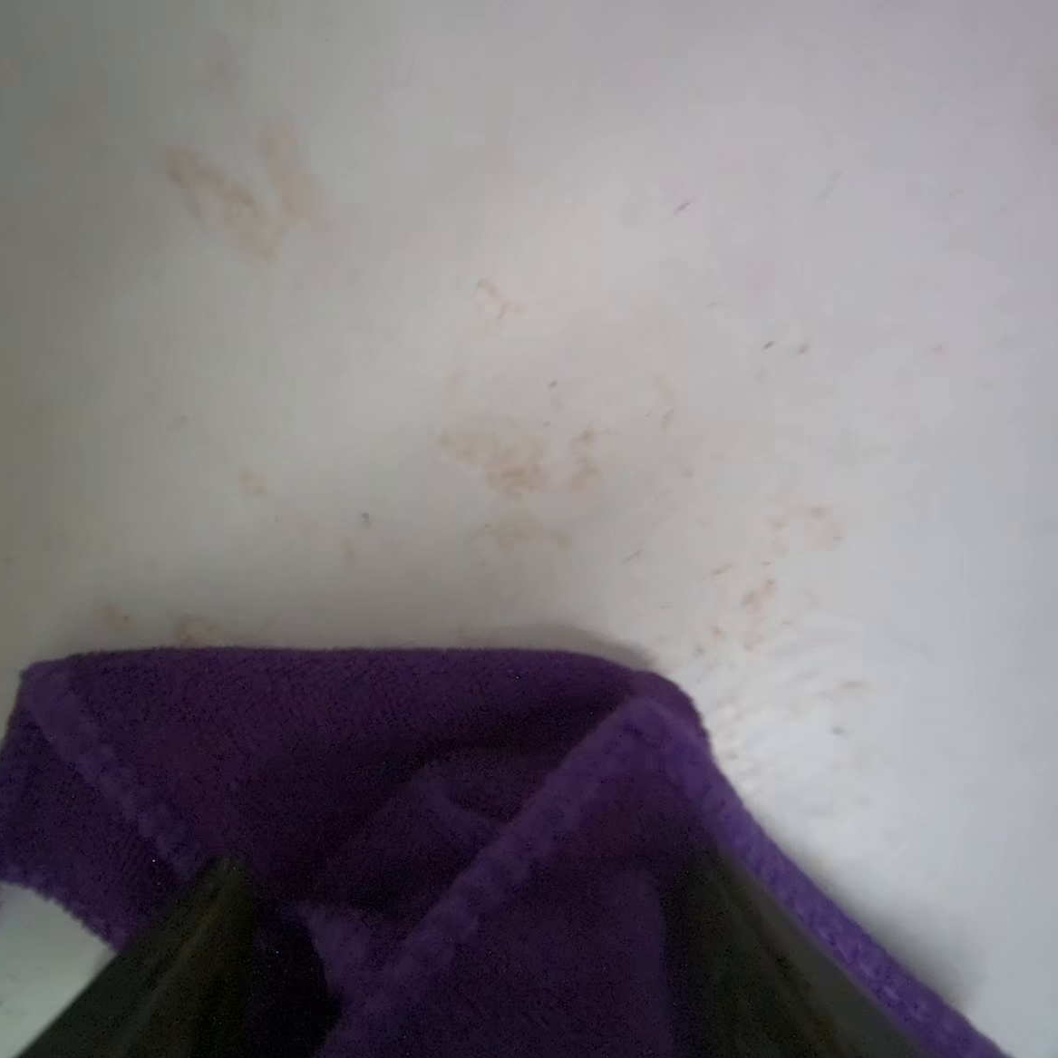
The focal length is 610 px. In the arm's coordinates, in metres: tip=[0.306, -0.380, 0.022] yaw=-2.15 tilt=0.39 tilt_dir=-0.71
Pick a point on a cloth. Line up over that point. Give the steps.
Cloth: at (320, 735)
Spot straight below the gripper: (471, 829)
Offset right in the image ≈ -0.024 m
Offset up in the image ≈ 0.022 m
Image right, in the arm's axes = (cos(yaw), sin(yaw)) = (cos(-2.15), sin(-2.15)) = (-0.547, -0.837)
Image up, in the arm's axes = (-sin(yaw), cos(yaw)) = (0.837, -0.547)
Move = offset right × image right + offset up × image up = -0.024 × (-0.547, -0.837) + 0.022 × (0.837, -0.547) = (0.032, 0.008) m
New position = tip + move = (0.306, -0.380) + (0.032, 0.008) = (0.338, -0.372) m
Distance to move = √(0.032² + 0.008²) = 0.033 m
Lined up to begin with (within 0.02 m)? 0.033 ≥ 0.02, so no
